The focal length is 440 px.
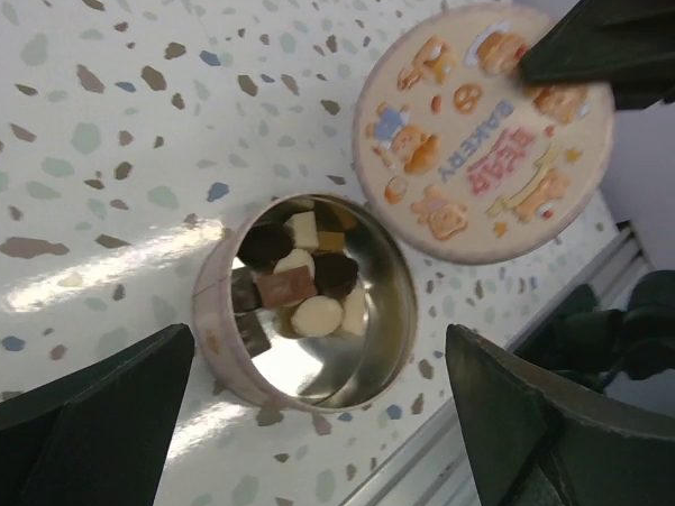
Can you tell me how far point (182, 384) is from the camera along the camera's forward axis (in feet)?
0.453

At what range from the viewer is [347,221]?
307 millimetres

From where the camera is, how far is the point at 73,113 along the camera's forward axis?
0.268 m

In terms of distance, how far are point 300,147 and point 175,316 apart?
0.168 metres

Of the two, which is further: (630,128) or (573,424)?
(630,128)

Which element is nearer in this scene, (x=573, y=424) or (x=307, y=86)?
(x=573, y=424)

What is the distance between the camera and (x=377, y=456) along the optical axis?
0.325m

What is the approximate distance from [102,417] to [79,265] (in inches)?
7.41

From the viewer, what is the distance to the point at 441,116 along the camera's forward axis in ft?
0.724

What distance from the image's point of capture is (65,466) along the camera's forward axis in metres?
0.079

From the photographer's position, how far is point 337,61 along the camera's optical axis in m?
0.407

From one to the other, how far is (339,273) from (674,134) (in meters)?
0.557

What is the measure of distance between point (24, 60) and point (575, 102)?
0.308 m

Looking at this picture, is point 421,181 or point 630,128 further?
point 630,128

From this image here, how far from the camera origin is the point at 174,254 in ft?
0.922

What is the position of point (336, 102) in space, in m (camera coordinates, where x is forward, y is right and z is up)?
(0.393, -0.001, 0.134)

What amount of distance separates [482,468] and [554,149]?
0.523 ft

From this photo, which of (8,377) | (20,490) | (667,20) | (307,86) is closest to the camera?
(20,490)

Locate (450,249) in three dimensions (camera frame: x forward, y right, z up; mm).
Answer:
(219, 57, 2)

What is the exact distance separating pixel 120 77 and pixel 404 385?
1.007ft

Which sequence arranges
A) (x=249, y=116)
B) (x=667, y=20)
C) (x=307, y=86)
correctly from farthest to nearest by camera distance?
(x=307, y=86), (x=249, y=116), (x=667, y=20)

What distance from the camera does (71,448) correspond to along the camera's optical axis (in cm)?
8.1

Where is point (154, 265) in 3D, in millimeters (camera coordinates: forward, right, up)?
(272, -114, -8)
